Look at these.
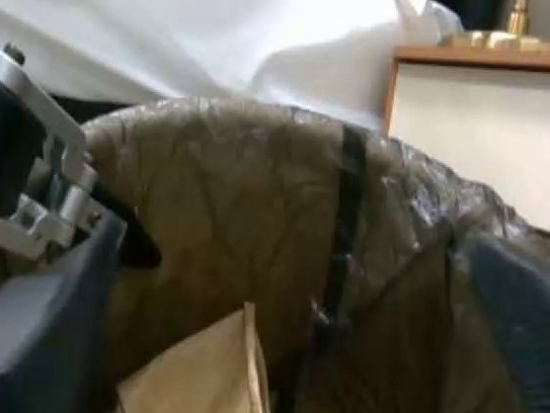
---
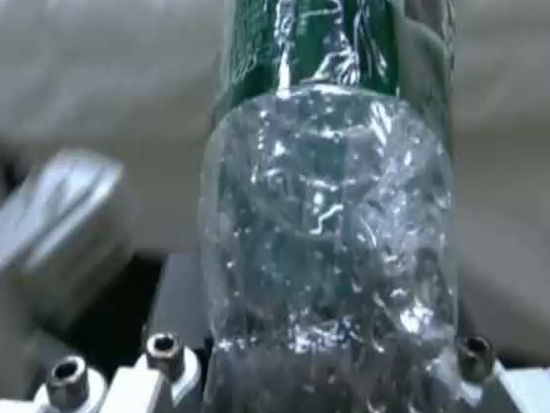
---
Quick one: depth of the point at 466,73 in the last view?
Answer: 280 millimeters
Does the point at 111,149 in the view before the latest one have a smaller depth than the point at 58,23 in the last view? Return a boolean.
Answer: True
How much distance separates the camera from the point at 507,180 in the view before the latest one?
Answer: 630 millimeters
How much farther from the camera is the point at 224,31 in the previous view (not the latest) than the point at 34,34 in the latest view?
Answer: 319 millimeters
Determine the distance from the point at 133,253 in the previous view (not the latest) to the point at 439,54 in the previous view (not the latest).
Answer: 595 millimeters
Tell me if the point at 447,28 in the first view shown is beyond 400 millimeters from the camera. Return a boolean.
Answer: True
